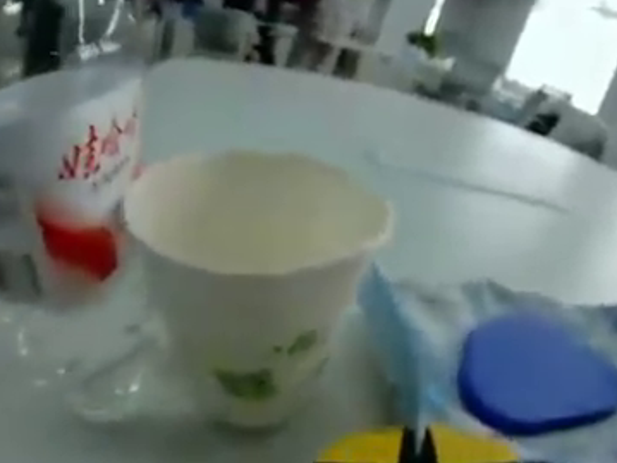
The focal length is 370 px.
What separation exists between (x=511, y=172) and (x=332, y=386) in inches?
18.45

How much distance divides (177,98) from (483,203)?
0.446 m

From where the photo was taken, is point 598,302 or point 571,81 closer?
point 598,302

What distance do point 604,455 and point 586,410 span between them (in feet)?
0.083

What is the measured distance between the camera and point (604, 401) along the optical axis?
0.394ft

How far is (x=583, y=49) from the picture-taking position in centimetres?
251.3

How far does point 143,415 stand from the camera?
12.0 centimetres

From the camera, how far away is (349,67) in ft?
9.056

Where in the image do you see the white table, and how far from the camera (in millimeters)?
[569,212], 397 millimeters

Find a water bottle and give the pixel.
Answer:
[45, 160]

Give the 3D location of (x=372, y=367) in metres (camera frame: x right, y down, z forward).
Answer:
(0.027, 0.060, 0.153)

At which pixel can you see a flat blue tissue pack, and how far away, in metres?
[543, 376], 0.133 metres

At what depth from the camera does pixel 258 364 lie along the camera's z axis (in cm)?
9.7

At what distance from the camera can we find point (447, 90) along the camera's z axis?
2.589 m

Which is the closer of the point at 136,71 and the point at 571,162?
the point at 136,71

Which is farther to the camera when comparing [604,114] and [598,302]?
[604,114]

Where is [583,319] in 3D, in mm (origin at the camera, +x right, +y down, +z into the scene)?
(168, 52, 174)

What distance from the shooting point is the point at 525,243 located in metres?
0.289

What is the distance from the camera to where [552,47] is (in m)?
2.956

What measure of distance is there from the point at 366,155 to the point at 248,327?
13.34 inches

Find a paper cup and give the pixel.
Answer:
(260,272)
